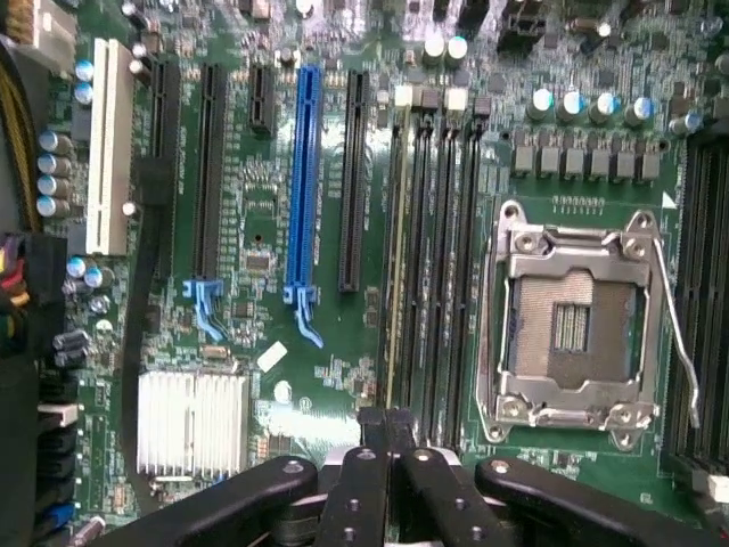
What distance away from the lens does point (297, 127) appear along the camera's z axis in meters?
0.183

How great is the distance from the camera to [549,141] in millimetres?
189

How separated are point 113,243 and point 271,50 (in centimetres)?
10.5

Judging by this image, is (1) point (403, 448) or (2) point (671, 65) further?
(2) point (671, 65)

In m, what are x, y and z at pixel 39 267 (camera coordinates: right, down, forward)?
(-0.130, -0.005, 0.178)

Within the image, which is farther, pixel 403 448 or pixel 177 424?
pixel 177 424

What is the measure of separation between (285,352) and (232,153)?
0.292ft

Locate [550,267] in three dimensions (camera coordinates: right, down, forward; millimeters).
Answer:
(78, -5, 186)

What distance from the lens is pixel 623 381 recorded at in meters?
0.189

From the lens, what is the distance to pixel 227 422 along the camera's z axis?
188mm

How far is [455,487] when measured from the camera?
92 millimetres

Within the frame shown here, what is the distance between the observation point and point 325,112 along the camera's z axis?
0.191 m

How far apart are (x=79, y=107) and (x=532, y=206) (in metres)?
0.198

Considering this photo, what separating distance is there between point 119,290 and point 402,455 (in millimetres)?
149

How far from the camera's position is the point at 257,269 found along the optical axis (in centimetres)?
19.4

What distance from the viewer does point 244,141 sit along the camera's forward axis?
19.3cm

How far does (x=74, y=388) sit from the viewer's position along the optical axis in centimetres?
19.6

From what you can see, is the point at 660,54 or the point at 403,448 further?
the point at 660,54

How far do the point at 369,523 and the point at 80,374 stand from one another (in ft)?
0.574

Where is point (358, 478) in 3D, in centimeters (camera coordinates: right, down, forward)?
(-0.1, 4.3, 9.6)

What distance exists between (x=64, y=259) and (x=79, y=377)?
0.173 feet
